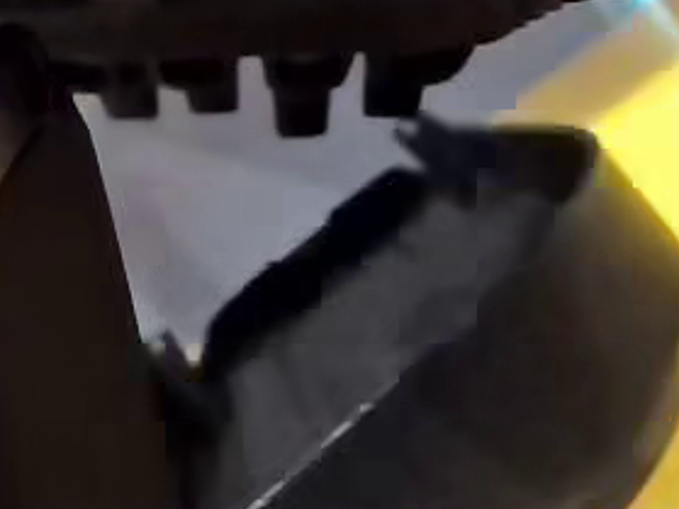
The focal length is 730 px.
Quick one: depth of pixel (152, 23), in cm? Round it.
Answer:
7 cm
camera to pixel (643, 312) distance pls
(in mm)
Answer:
132 mm
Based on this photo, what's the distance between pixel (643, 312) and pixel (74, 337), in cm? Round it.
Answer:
10 cm
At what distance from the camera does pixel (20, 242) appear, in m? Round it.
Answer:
0.06 m
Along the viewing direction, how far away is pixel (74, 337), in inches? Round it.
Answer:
3 in
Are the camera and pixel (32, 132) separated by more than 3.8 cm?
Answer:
yes
